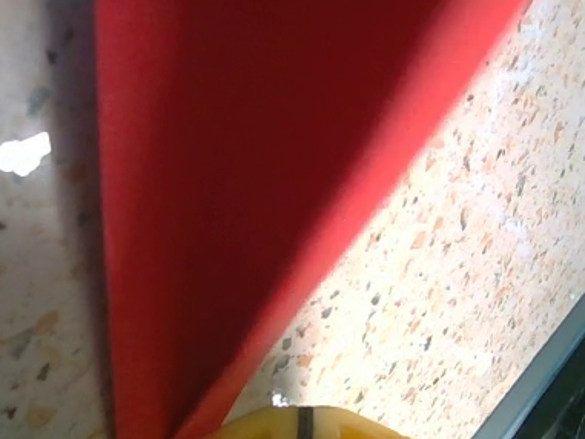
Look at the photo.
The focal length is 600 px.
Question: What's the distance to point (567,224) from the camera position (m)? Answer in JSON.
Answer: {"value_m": 0.179}

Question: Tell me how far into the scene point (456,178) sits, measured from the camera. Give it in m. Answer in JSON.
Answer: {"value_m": 0.107}

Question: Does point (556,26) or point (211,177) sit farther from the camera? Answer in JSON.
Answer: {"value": "point (556,26)"}

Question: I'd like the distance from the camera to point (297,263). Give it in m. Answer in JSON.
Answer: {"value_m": 0.065}

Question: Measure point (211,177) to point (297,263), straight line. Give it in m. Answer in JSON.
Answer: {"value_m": 0.014}

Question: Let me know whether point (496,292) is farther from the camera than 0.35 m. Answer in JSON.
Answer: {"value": false}

